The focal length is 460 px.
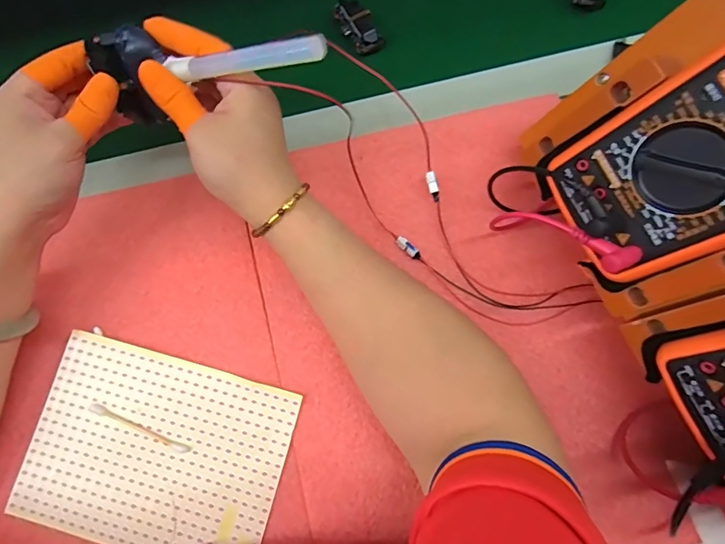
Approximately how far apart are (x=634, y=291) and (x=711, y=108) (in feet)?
0.353

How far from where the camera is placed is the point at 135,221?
336 millimetres

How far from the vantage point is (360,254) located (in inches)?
10.81

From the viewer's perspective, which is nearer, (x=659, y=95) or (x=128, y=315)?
(x=659, y=95)

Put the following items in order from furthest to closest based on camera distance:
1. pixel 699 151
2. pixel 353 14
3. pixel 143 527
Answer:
1. pixel 353 14
2. pixel 143 527
3. pixel 699 151

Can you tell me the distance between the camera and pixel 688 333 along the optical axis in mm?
267

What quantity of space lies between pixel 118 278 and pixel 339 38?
0.891ft

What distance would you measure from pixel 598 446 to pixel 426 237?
0.603ft

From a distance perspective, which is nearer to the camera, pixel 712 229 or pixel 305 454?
pixel 712 229

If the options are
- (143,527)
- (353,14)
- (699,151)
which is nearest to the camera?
(699,151)

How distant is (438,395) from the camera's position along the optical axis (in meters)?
0.262

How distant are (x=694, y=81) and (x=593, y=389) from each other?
0.204m

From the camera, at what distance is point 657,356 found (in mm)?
280

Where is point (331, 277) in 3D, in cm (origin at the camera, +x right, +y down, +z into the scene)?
(-1.9, 0.3, 26.9)

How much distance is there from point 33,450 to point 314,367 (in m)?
0.198

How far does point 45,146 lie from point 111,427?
18.8 centimetres

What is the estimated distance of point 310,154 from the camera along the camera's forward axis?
352 mm

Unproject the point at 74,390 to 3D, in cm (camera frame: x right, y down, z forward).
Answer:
(-20.0, 8.2, 30.4)

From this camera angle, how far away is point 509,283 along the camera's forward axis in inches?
13.68

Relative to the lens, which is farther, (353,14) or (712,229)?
(353,14)

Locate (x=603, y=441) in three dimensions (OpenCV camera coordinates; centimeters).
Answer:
(16.3, 11.5, 32.9)

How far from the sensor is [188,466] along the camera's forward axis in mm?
306

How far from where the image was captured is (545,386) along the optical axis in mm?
333
